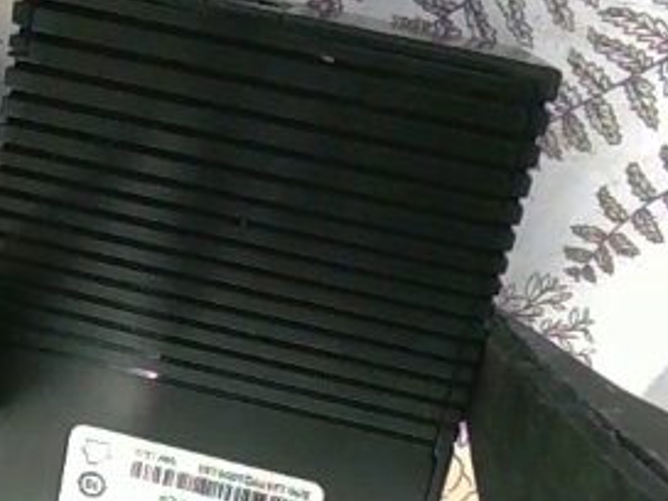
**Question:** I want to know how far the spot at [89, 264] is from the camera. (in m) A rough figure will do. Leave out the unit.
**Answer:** 0.14

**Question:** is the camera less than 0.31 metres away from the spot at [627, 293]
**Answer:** Yep.

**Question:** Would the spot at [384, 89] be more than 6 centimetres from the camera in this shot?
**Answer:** Yep.

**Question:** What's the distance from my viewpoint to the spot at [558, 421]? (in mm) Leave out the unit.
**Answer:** 112

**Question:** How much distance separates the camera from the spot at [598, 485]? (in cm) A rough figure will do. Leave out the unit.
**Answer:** 10

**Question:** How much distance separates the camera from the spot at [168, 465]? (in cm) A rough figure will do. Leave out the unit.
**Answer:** 14

